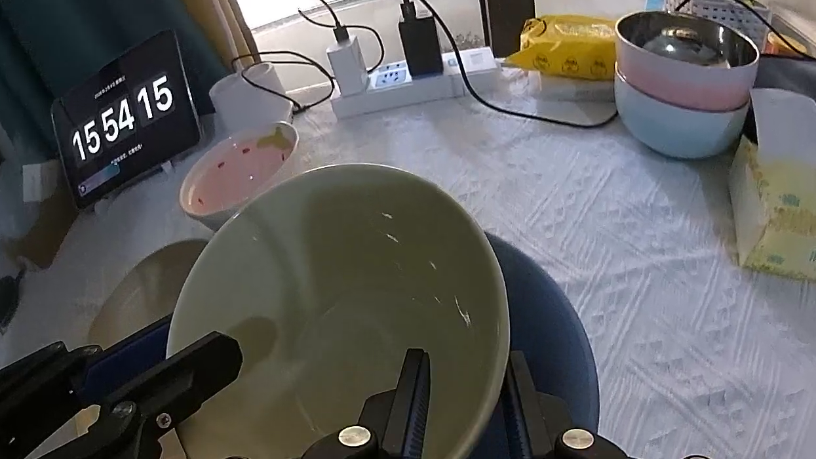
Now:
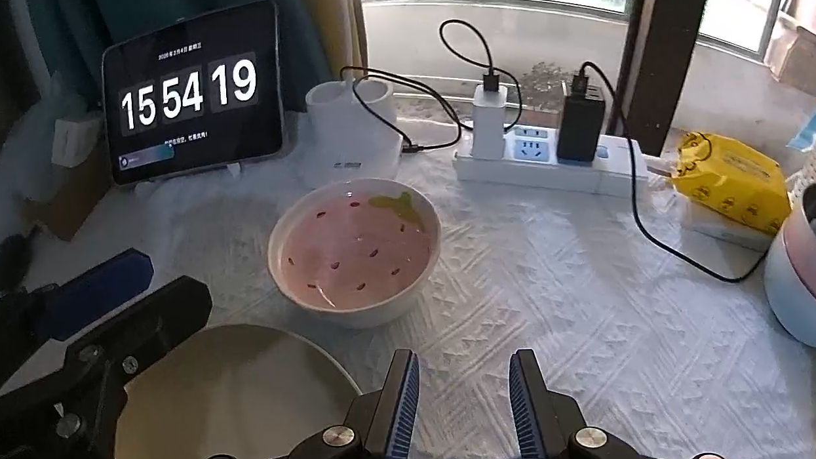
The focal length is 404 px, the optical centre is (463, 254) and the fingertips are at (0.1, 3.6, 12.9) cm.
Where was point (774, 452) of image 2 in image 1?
[667, 259]
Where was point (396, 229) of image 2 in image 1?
[278, 158]
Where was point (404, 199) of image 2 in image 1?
[278, 133]
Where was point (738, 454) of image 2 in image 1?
[618, 266]
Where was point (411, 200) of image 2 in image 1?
[282, 131]
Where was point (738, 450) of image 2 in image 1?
[618, 262]
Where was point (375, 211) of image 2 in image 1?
[261, 151]
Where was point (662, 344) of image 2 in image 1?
[516, 187]
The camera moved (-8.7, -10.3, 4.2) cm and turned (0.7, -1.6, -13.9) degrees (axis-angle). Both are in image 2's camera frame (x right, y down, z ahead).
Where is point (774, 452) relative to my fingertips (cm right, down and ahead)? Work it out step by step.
Same point in image 1: (667, 259)
Lens distortion: too large to triangulate
Depth by eye ~ 20.0 cm
Right of the camera ~ 22.5 cm
Down from the camera ~ 14.3 cm
From the fingertips = (right, down, depth) - fingertips = (22.5, 14.3, 20.0) - (0.1, 3.6, 12.9) = (22.4, 10.7, 7.1) cm
Between the fingers? no
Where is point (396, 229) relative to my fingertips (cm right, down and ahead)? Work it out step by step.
Same point in image 1: (278, 158)
Lens distortion: too large to triangulate
Depth by eye ~ 31.0 cm
Right of the camera = (x - centre x) * depth / focal length = (396 - 463) * 31.0 / 404 = -5.1 cm
Down from the camera = (y - centre y) * depth / focal length = (229 - 254) * 31.0 / 404 = -1.9 cm
From the fingertips = (right, down, depth) - fingertips = (-5.1, -1.9, 31.0) - (0.1, 3.6, 12.9) = (-5.2, -5.5, 18.1) cm
Between the fingers? no
